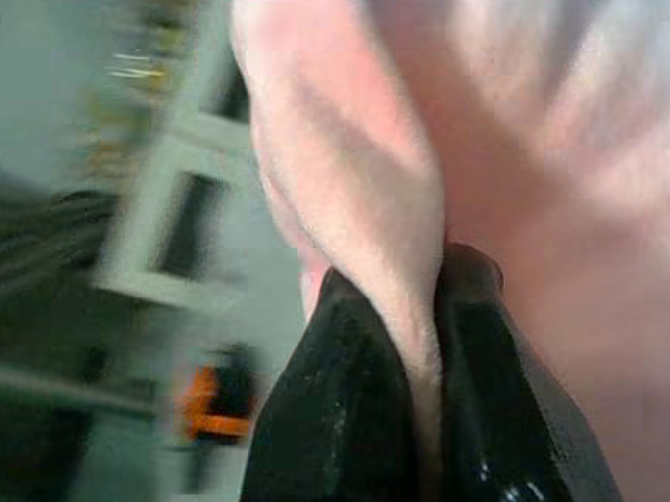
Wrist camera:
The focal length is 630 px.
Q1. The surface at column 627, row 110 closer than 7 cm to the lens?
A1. no

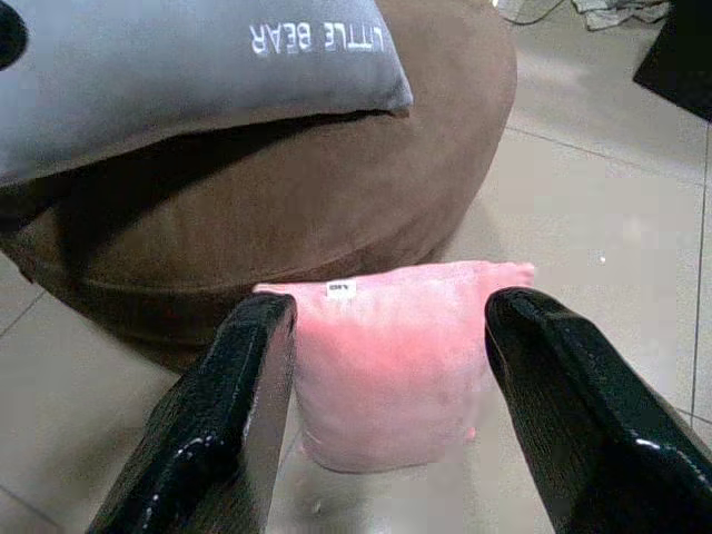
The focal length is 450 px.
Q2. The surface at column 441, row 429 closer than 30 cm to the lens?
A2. no

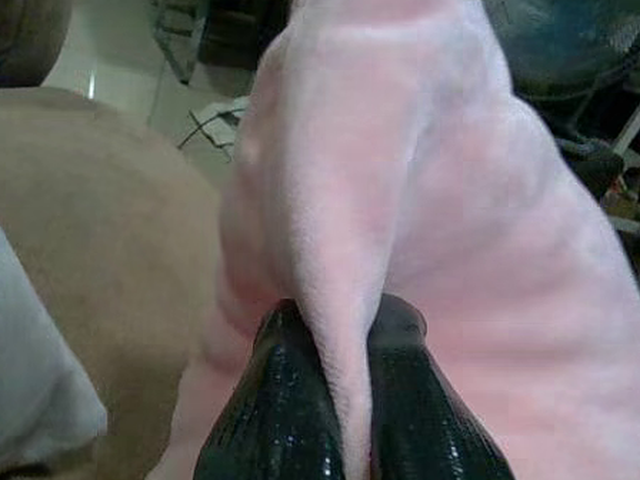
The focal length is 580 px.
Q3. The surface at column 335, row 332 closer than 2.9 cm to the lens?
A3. no

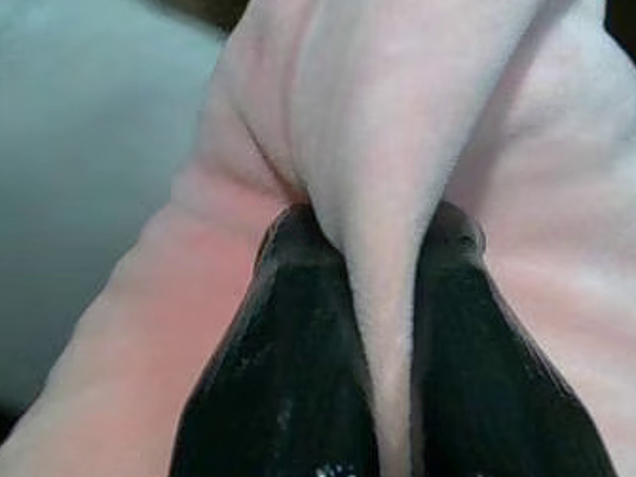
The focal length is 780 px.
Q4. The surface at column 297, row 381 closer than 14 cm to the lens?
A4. yes

